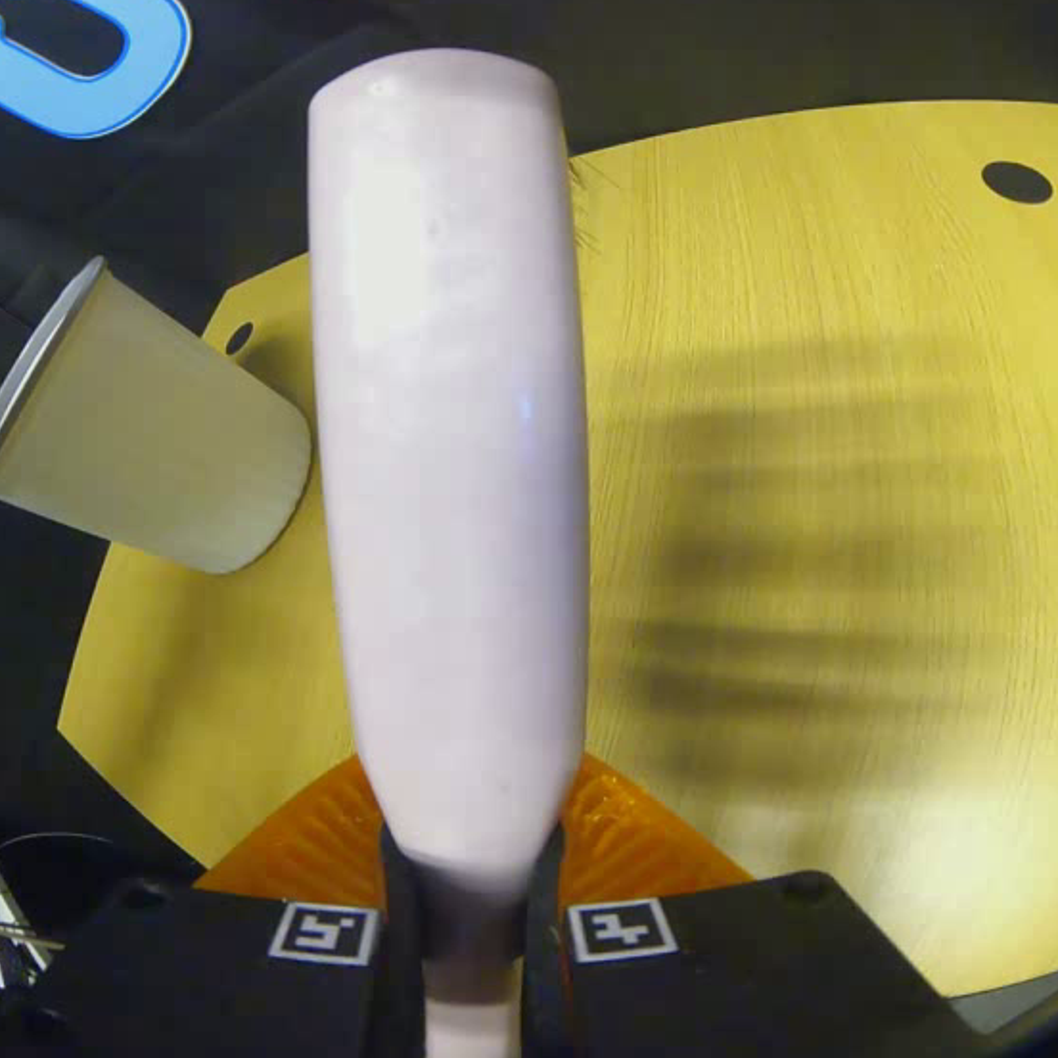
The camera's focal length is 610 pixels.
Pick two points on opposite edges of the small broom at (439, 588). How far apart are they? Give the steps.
Actual span: about 3.6 cm
Edge pixels: (335, 594), (587, 580)
Apparent span = sqrt((587 - 335)^2 + (594 - 580)^2) = 252 px
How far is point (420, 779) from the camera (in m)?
0.083
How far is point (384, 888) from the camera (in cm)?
7.1
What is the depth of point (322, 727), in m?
0.379
